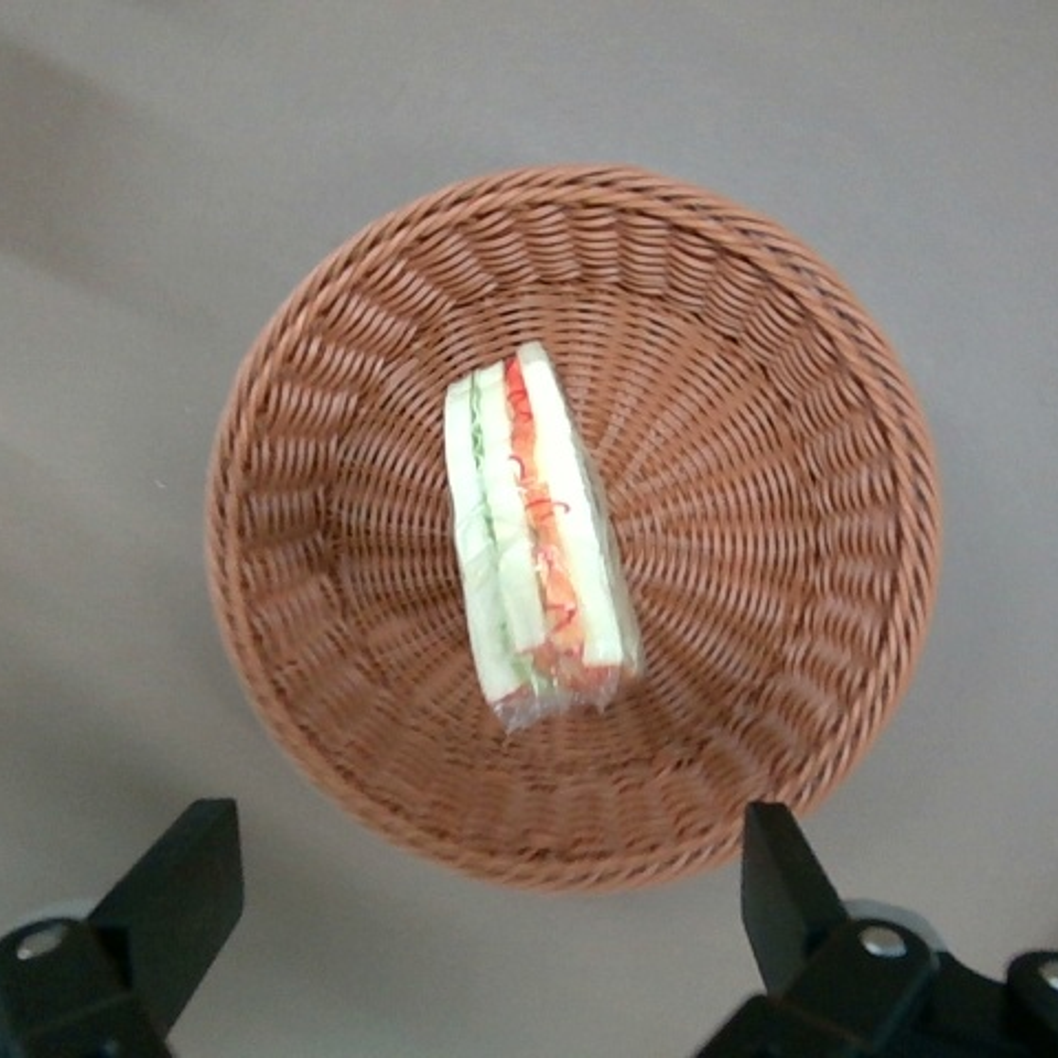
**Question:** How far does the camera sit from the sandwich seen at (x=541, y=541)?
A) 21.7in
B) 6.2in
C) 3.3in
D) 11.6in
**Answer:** D)

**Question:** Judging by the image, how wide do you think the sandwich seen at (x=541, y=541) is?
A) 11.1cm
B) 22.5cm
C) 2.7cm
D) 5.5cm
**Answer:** D)

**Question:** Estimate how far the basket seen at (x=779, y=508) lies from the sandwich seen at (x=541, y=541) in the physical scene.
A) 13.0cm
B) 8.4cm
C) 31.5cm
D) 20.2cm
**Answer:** A)

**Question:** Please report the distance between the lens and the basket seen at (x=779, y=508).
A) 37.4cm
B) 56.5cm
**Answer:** A)

